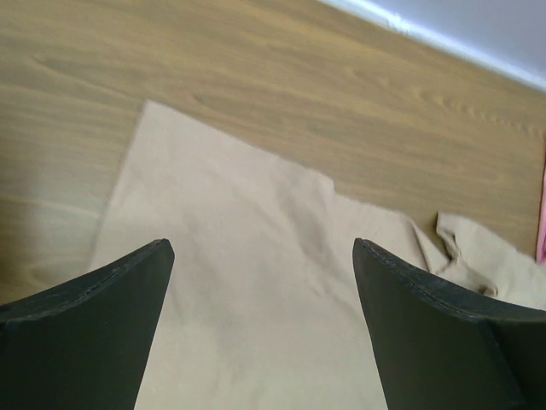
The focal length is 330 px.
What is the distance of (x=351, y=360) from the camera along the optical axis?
341 millimetres

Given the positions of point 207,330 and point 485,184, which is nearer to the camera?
point 207,330

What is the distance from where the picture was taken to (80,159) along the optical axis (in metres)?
0.269

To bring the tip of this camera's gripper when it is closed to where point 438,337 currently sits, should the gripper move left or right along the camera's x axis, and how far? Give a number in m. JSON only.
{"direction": "right", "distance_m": 0.043}

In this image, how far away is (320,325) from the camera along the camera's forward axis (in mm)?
332

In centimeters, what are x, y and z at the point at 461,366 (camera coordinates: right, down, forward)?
(3.7, 3.1, 6.6)

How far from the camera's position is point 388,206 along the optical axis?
1.201 feet

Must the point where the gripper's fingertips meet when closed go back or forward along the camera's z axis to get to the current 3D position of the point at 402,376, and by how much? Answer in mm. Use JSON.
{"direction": "back", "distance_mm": 52}

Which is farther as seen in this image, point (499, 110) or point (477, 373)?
point (499, 110)

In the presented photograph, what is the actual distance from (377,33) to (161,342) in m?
0.387

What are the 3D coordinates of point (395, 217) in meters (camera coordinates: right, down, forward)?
(0.133, 0.008, 0.368)

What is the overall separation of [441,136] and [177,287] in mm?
341

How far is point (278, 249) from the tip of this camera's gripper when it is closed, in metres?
0.174

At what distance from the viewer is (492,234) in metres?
0.416

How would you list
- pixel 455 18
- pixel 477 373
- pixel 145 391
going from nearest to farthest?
pixel 477 373 < pixel 145 391 < pixel 455 18

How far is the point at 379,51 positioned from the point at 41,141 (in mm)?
344

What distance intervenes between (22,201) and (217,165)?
15.5cm

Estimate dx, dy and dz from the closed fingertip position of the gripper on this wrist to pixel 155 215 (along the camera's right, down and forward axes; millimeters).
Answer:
(-97, -11, 137)

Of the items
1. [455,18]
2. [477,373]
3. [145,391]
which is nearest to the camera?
[477,373]

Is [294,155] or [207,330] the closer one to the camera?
[207,330]

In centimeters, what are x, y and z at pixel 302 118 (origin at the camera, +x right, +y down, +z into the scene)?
(2.7, -9.2, 33.7)

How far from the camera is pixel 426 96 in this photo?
15.42 inches

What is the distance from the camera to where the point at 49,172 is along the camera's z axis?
10.27 inches

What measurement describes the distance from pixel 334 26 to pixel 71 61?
0.257 meters

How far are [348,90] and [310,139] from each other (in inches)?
2.88

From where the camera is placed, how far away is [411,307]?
0.294 feet

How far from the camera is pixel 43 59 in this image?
264mm
